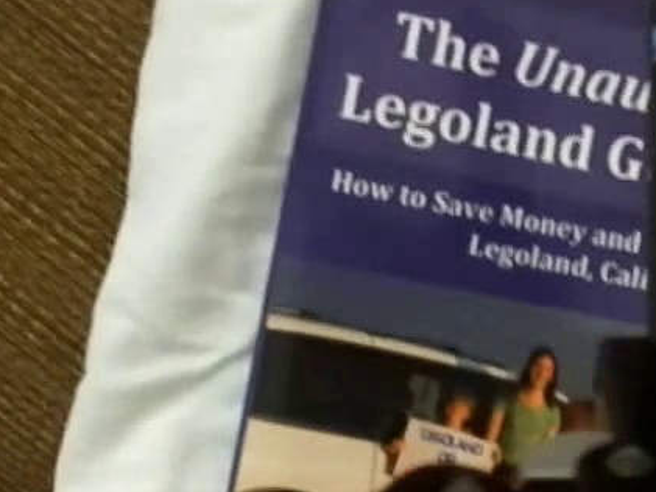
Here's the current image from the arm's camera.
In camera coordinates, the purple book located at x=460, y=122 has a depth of 27.6 cm.
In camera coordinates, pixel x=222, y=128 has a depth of 27.9 cm.
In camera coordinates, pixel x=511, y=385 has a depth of 27.3 cm.
